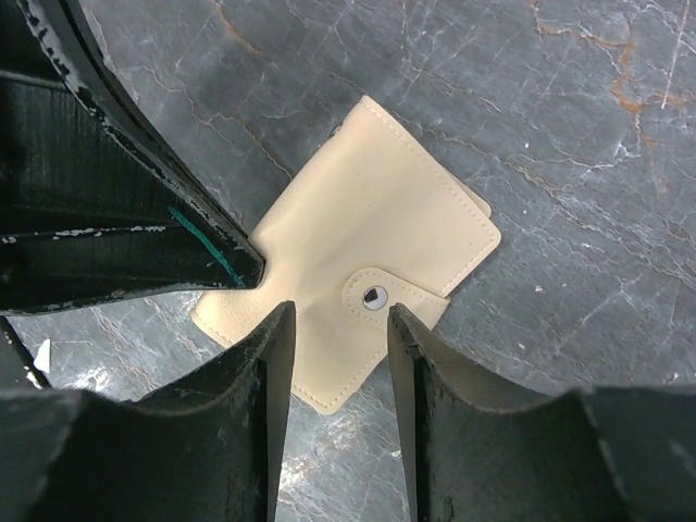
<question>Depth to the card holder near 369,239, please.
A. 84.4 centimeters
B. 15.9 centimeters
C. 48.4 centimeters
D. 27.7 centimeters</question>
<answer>B. 15.9 centimeters</answer>
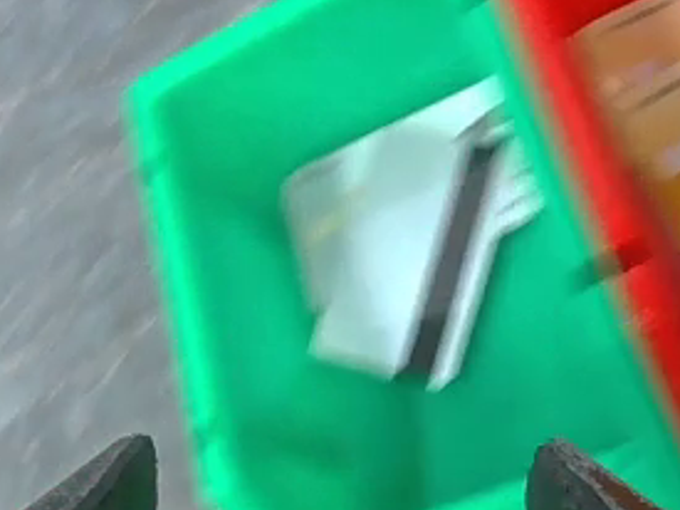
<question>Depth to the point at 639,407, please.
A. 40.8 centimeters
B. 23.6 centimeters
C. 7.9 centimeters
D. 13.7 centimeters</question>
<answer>B. 23.6 centimeters</answer>
